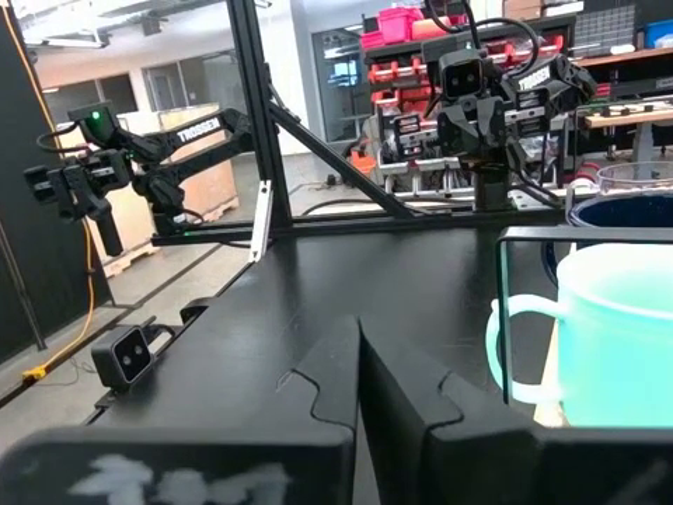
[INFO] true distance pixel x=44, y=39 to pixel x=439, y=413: 191.5 in
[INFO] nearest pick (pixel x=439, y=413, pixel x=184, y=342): pixel x=439, y=413
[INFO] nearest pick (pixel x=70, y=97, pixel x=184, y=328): pixel x=184, y=328
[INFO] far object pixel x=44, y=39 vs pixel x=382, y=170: pixel x=44, y=39
